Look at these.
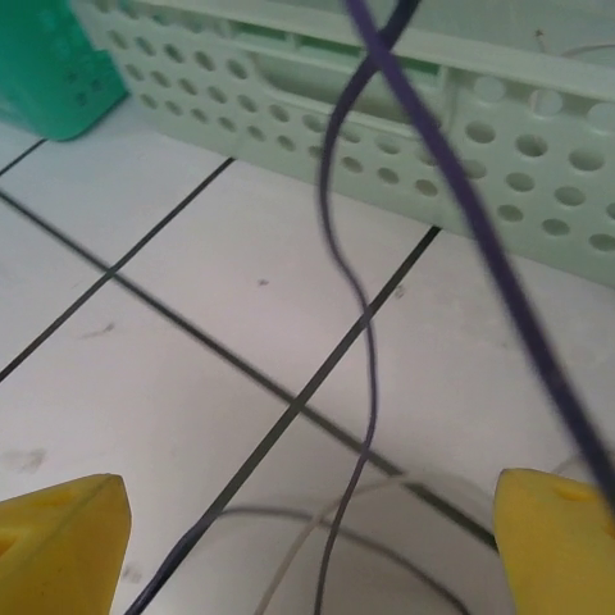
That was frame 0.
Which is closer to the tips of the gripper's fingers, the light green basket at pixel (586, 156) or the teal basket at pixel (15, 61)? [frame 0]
light green basket
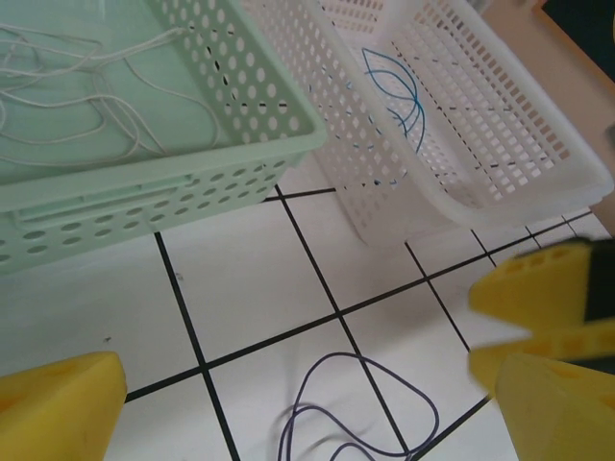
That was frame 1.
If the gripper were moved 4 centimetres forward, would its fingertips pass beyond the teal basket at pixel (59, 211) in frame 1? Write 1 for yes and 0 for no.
0
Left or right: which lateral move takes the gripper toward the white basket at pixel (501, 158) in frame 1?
right
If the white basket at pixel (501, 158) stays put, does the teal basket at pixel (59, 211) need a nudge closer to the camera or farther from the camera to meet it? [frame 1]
farther
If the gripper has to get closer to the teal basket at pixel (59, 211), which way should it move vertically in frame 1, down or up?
up
